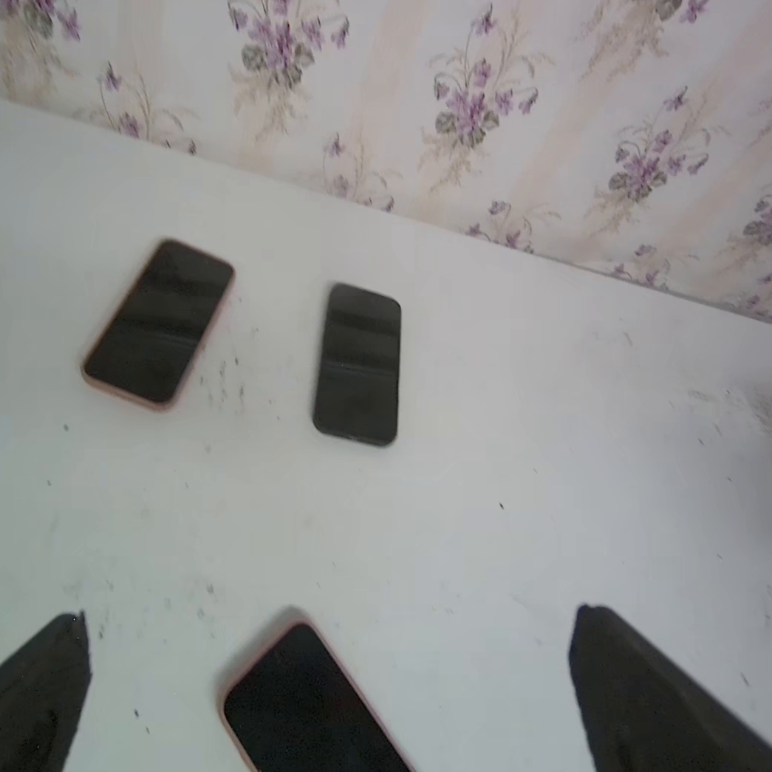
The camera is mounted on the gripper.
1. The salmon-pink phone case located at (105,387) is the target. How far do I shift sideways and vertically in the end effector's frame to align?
left by 16.8 cm; down by 10.0 cm
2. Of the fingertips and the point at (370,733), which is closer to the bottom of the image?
the point at (370,733)
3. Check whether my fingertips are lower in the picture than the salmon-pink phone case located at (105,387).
yes
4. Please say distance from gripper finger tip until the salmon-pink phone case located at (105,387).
32.9 cm
